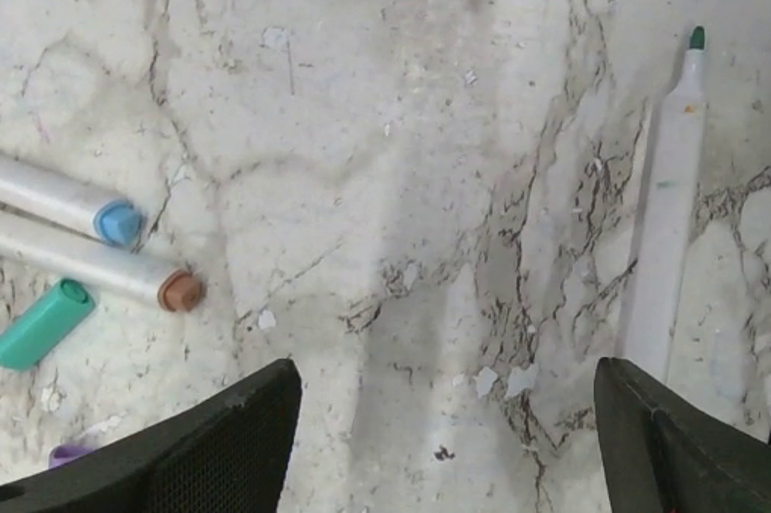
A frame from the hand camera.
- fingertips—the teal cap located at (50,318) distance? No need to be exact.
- 13 cm
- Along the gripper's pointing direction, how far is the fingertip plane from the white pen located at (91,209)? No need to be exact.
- 6 cm
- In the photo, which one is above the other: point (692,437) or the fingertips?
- the fingertips
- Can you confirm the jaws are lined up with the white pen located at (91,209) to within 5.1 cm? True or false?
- false
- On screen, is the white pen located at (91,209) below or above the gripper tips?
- above
